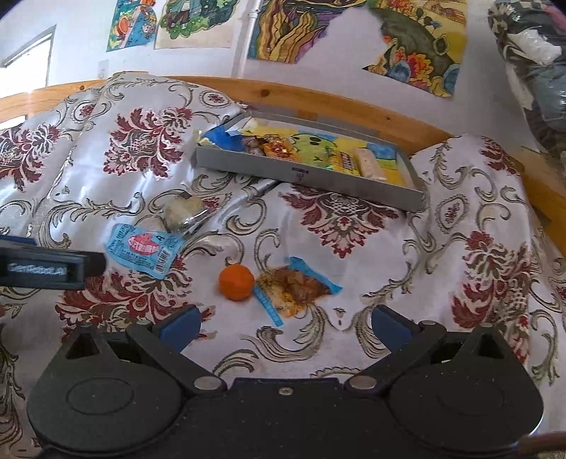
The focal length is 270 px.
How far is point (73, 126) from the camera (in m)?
0.332
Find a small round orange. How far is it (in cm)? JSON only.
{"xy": [236, 281], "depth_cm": 25.5}
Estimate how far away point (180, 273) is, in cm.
26.9
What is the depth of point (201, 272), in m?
0.281
